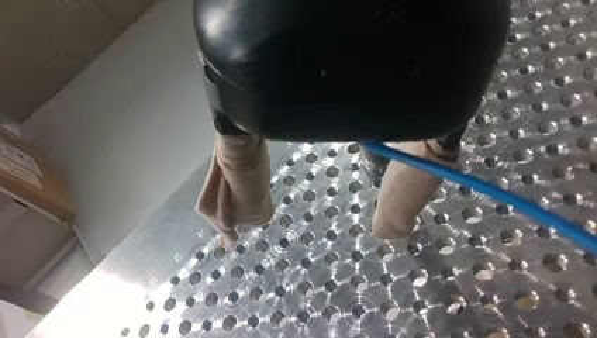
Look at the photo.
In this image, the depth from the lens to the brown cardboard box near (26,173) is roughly 134 centimetres.
